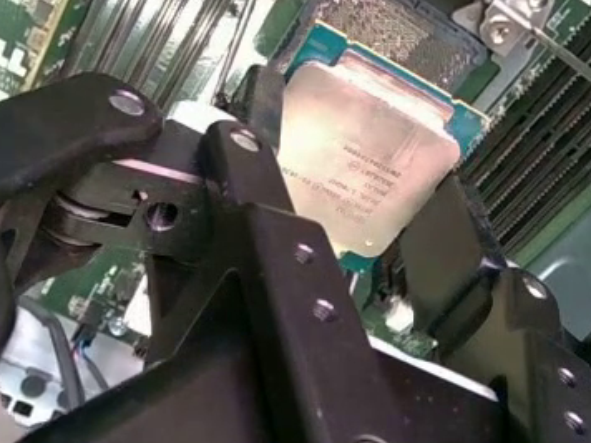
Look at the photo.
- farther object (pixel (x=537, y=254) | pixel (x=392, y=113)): Pixel (x=537, y=254)
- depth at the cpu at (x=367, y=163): 6in
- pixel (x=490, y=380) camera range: 4in
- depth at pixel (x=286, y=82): 6in
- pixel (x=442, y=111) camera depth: 6in
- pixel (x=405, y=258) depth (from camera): 6in
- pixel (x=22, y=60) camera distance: 8in
